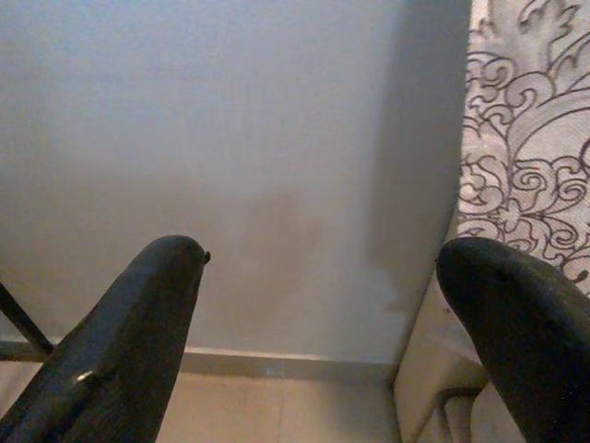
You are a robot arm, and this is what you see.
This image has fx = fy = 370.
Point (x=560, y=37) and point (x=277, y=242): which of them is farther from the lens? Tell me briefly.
Point (x=277, y=242), by depth.
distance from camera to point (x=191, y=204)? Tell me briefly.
54.4 centimeters.
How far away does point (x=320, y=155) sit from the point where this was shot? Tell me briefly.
The camera is 47.7 centimeters from point (x=320, y=155).
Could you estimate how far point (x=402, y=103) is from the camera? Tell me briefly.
I'd say 42.6 centimeters.
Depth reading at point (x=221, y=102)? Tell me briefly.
Close to 44.4 centimeters.
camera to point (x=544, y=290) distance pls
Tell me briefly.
6.9 centimeters or so.
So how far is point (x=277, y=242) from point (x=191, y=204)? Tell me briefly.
Best guess: 14.1 centimeters.
